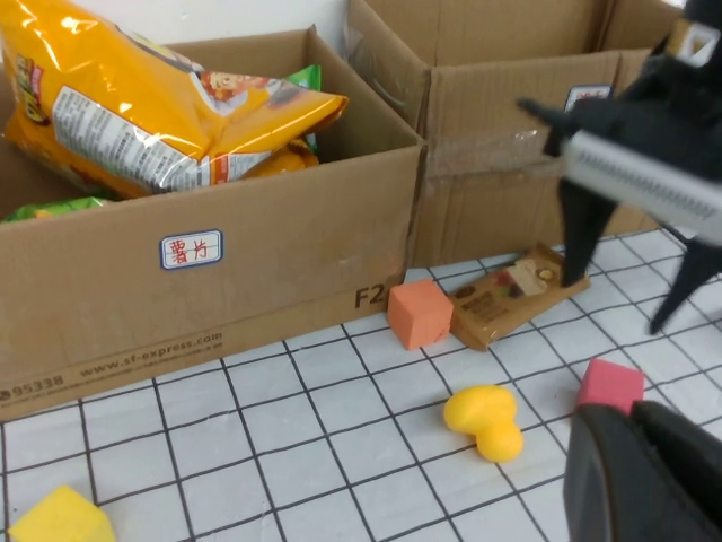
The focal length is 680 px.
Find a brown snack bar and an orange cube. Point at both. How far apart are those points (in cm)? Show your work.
Brown snack bar: pixel (513, 296), depth ~ 55.1 cm
Orange cube: pixel (420, 313), depth ~ 50.6 cm
Offset across the image ~ 8.1 cm
Depth offset = 55.1 - 50.6 = 4.5 cm
Total distance = sqrt(offset across the image**2 + depth offset**2) = sqrt(8.1**2 + 4.5**2) = 9.3 cm
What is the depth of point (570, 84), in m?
0.502
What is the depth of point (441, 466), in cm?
44.3
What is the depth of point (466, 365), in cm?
51.2
